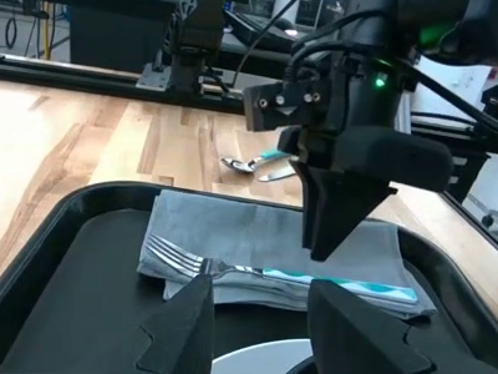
To center the gripper on the fork located at (197, 264), go left or right?
Answer: Left
Given the gripper's current pointing direction, how far ahead of the fingertips is the grey napkin located at (245, 237)?
Answer: Around 24.4 cm
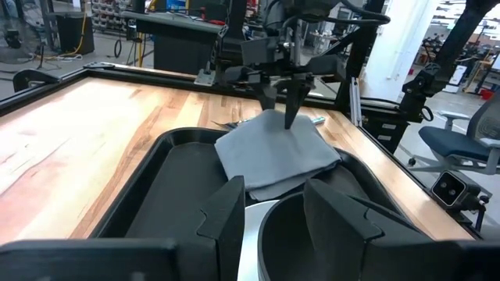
Given the gripper's current pointing direction, how far ahead of the fingertips is the napkin located at (269, 152)?
Answer: Around 25.8 cm
